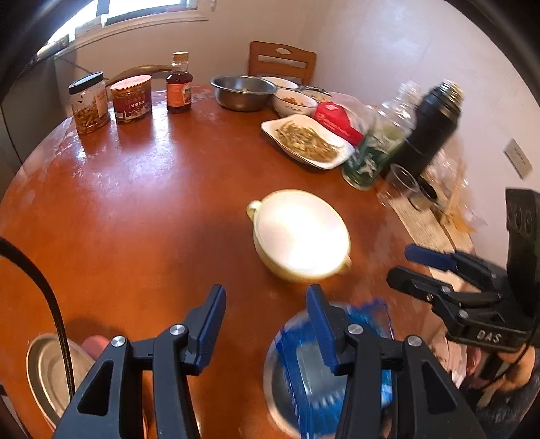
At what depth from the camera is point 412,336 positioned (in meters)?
0.065

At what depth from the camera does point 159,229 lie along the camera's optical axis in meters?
0.237

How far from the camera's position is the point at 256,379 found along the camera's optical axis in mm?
174

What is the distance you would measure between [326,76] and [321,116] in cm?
83.0

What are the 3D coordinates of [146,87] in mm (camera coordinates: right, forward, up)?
(-267, 310, 328)

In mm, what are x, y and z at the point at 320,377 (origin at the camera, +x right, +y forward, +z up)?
(57, 181, -153)

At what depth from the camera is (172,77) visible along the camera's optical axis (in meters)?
0.313

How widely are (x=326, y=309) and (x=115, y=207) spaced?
0.294m

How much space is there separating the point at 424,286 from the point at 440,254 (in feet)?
0.231

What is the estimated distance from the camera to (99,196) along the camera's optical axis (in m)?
0.236

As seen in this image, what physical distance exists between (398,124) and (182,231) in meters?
0.354

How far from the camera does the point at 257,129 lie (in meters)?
0.403

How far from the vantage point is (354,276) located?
0.264 m

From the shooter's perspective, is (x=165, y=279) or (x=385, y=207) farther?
(x=385, y=207)

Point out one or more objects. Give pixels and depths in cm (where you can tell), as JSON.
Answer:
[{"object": "back stand jars", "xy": [89, 101]}, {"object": "cream bowl", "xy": [300, 236], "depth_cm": 24.5}, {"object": "sauce bottle", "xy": [179, 86], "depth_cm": 33.0}, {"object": "steel bowl", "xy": [243, 91]}]

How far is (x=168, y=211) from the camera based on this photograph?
25.3 centimetres

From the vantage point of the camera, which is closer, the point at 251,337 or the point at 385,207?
the point at 251,337

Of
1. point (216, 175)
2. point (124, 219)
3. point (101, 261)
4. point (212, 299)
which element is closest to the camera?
point (212, 299)
